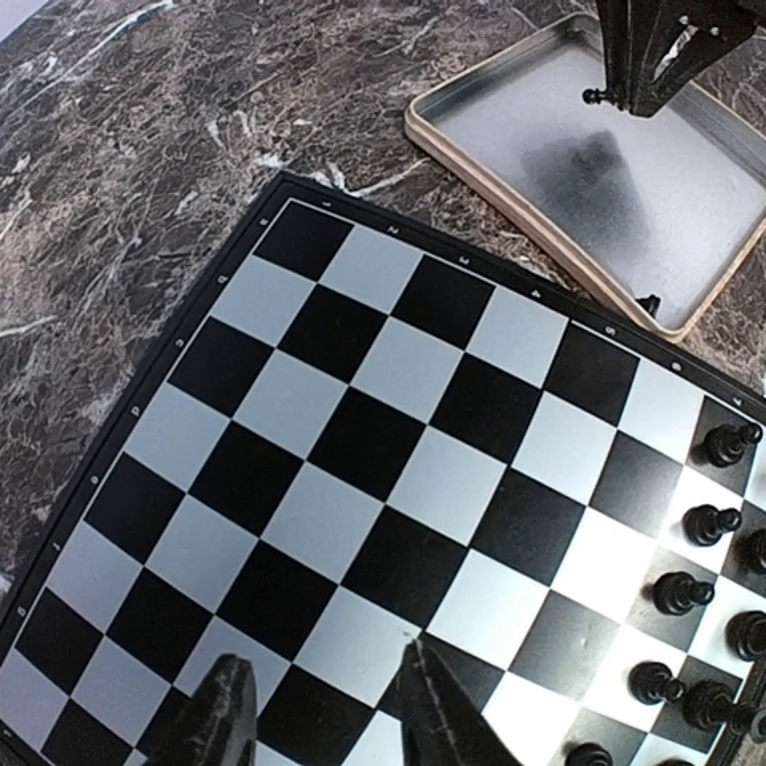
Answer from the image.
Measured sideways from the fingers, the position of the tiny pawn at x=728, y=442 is 15 cm right.
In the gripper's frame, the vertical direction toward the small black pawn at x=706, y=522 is down.
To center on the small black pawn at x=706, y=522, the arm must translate right.
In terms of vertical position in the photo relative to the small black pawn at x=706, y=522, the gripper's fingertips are further down.
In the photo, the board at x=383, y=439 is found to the right of the gripper.
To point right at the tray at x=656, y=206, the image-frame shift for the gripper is up.
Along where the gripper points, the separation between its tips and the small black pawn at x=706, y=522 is 6 cm.
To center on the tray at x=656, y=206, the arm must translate right.
